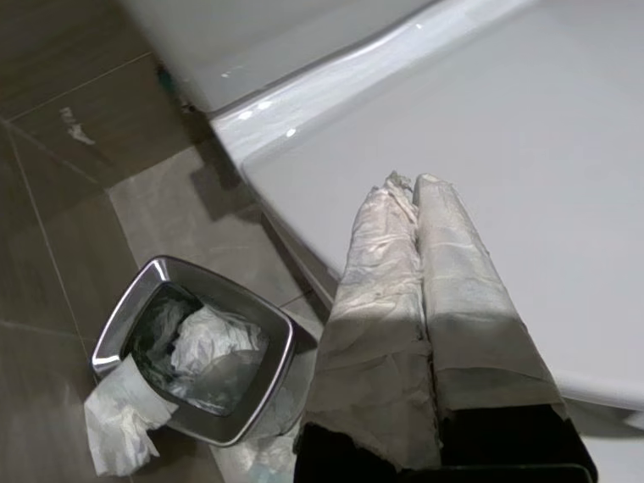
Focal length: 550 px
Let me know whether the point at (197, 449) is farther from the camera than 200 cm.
No.

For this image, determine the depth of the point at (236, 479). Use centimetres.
89.9 cm.

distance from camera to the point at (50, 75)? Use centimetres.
82.7 cm.

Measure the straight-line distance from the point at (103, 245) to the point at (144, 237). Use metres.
0.129 m.

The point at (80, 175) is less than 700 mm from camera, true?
No.

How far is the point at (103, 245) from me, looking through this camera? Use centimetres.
97.1 cm.

